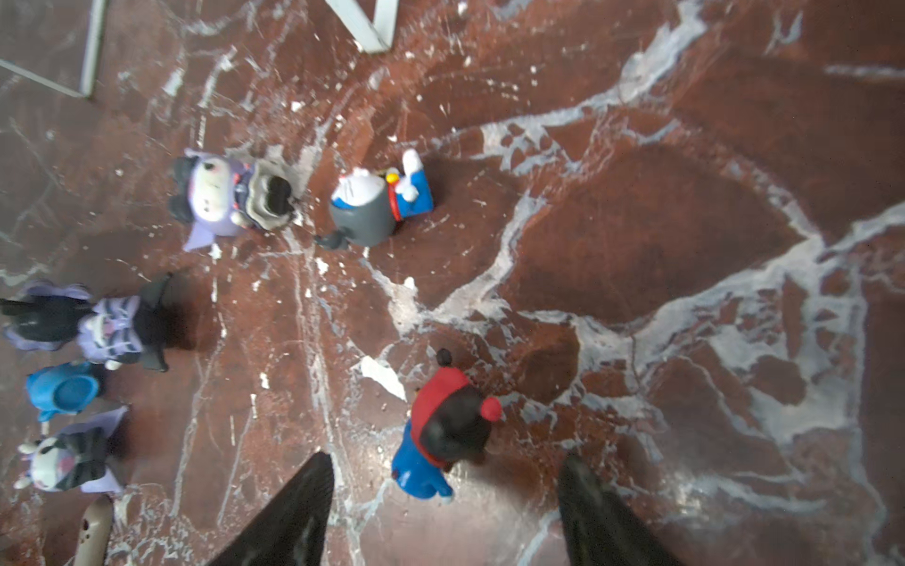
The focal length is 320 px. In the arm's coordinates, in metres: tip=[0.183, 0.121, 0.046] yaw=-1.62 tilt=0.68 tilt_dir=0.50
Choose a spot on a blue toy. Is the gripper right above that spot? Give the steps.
Blue toy: pixel (416, 474)
Where the gripper would land: (451, 450)
Error right in the picture ≈ -0.014 m
Error up in the picture ≈ -0.011 m
Picture right, in the arm's axes = (cos(yaw), sin(yaw)) = (cos(-1.62), sin(-1.62)) = (-0.049, -0.999)
Picture up, in the arm's axes = (-sin(yaw), cos(yaw)) = (0.999, -0.049)
Move = error right * picture right + error up * picture up = -0.014 * (-0.049, -0.999) + (-0.011) * (0.999, -0.049) = (-0.010, 0.015) m
Goal = tip + move = (0.183, 0.121) + (-0.010, 0.015) = (0.173, 0.136) m
Distance to move = sqrt((-0.010)^2 + 0.015^2) = 0.018 m
Lined up (within 0.02 m)? 0.018 < 0.02, so yes
